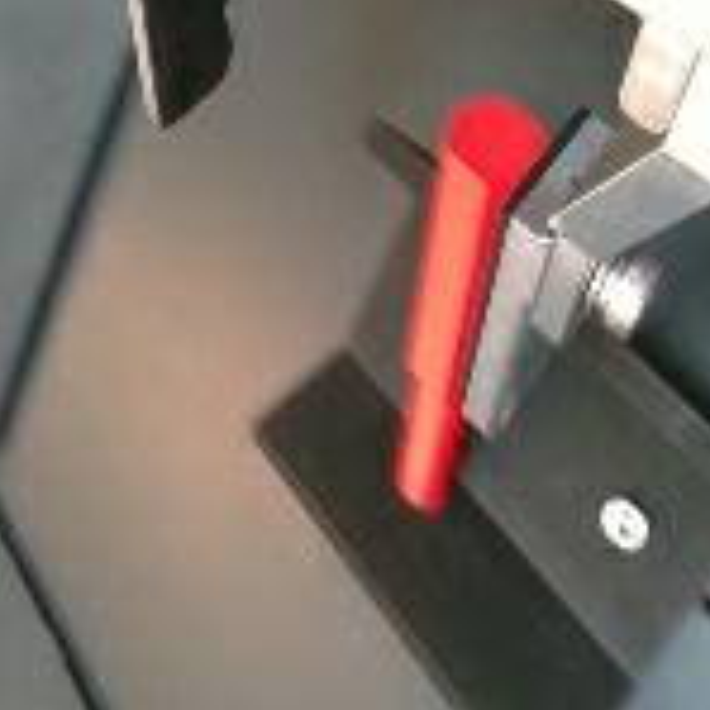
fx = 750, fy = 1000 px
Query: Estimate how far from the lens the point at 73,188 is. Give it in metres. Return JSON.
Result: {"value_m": 0.332}
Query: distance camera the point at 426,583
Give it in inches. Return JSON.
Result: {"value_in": 8.6}
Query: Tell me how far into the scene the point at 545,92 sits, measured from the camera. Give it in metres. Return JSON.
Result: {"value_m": 0.235}
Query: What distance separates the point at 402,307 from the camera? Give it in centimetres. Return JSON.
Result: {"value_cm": 25.0}
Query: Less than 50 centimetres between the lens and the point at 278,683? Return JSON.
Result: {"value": true}
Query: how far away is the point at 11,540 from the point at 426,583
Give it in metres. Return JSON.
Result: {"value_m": 0.245}
